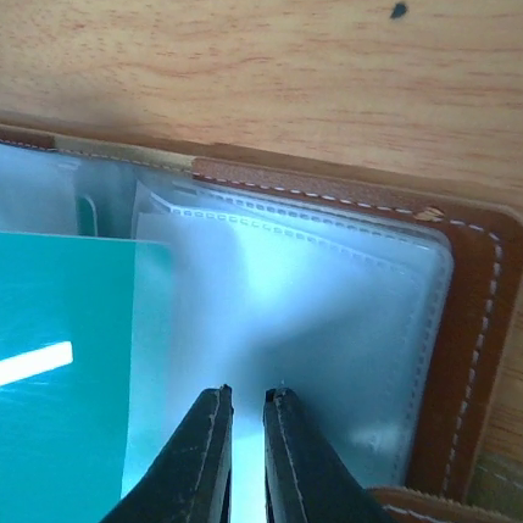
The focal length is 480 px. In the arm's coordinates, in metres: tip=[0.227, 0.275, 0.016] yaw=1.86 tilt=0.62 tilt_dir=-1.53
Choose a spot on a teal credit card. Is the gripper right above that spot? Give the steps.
Teal credit card: at (27, 341)
Spot straight below the gripper: (251, 411)
Error right in the picture ≈ -0.036 m
Error up in the picture ≈ 0.016 m
Picture right, in the arm's axes = (cos(yaw), sin(yaw)) = (cos(1.86), sin(1.86)) = (-0.285, 0.958)
Picture up, in the arm's axes = (-sin(yaw), cos(yaw)) = (-0.958, -0.285)
Move = error right × picture right + error up × picture up = -0.036 × (-0.285, 0.958) + 0.016 × (-0.958, -0.285) = (-0.005, -0.039) m
Goal = tip + move = (0.227, 0.275) + (-0.005, -0.039) = (0.222, 0.236) m
Length of the move = √((-0.005)² + (-0.039)²) = 0.039 m
Lined up (within 0.02 m)? 0.039 ≥ 0.02, so no
